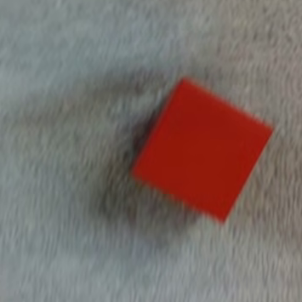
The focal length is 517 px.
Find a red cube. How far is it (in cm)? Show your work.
Location: (201, 148)
Edges: (174, 198), (226, 102)
Span in the image = sqrt((226 - 174)^2 + (198 - 102)^2) = 109 px
Real span: about 4.1 cm
Depth = focal length * real span / span in the image = 517 * 4.1 / 109 = 19.4 cm
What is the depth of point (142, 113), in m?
0.226
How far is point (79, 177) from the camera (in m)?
0.224
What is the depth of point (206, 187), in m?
0.191
